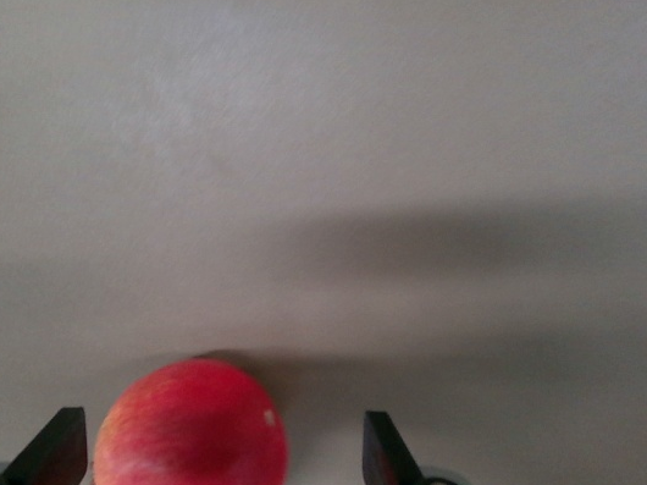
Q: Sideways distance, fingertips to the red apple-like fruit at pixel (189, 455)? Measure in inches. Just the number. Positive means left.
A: 0.6
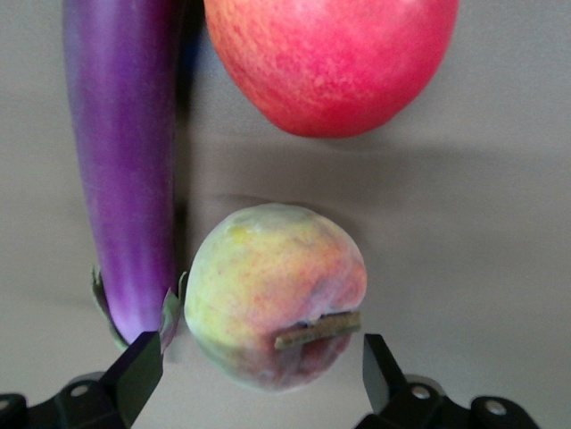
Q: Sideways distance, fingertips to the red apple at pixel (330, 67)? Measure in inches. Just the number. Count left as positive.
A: -0.9
